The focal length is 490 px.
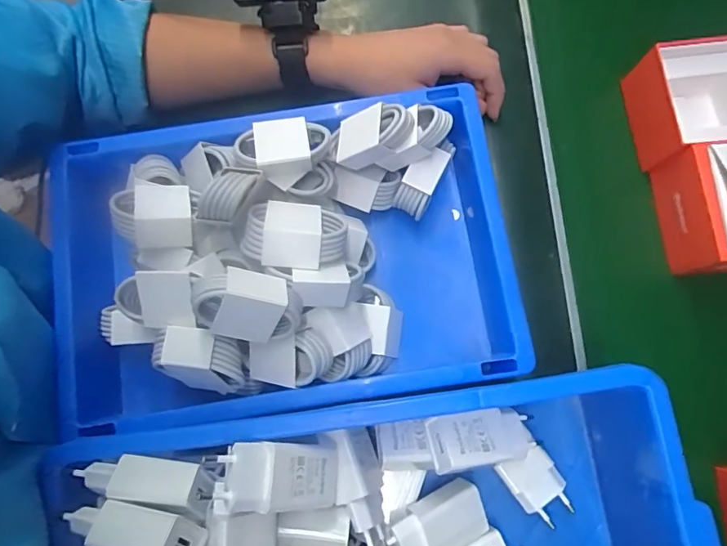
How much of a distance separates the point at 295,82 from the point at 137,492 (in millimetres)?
311

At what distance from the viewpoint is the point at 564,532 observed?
1.169 feet

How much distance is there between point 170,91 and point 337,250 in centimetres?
20.6

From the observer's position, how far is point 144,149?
1.190ft

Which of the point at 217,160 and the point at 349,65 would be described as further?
the point at 349,65

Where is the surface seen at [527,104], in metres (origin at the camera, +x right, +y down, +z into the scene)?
(0.142, -0.146, 0.426)

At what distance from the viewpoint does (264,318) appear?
0.966 feet

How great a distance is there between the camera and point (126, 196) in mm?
343

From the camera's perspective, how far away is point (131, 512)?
260mm

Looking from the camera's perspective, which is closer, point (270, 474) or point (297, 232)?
point (270, 474)

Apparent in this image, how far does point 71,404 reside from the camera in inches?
12.78

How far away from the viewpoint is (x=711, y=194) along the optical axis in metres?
0.36

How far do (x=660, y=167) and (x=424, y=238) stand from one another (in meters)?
0.20

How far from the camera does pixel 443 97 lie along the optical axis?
14.04 inches

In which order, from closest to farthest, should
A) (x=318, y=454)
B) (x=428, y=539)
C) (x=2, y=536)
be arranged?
(x=2, y=536) < (x=318, y=454) < (x=428, y=539)

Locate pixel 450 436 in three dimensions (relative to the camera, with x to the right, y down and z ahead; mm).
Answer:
(55, 103, 312)

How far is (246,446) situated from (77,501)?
0.10 m

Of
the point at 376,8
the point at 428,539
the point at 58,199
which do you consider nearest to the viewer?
the point at 428,539

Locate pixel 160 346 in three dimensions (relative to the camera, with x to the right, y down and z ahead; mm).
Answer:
(-129, 47, 316)

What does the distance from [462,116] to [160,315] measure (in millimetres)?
249

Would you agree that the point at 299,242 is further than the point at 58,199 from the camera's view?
No

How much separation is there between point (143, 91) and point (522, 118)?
313 mm

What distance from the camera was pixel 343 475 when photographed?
0.30 m
